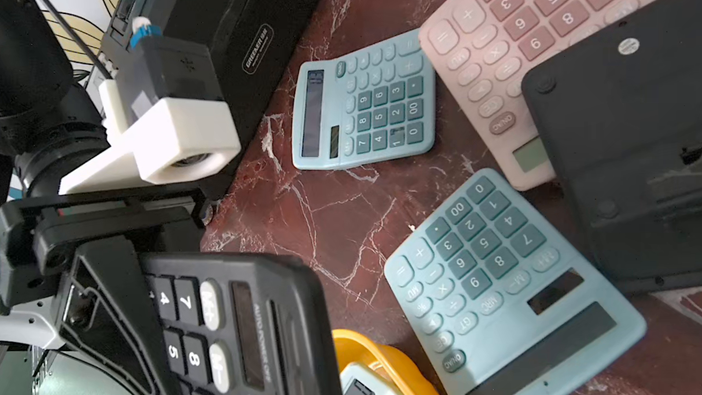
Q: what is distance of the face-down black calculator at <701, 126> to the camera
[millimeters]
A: ~197 millimeters
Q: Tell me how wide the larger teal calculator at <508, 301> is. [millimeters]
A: ~146 millimeters
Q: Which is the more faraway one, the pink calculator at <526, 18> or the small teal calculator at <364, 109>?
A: the small teal calculator
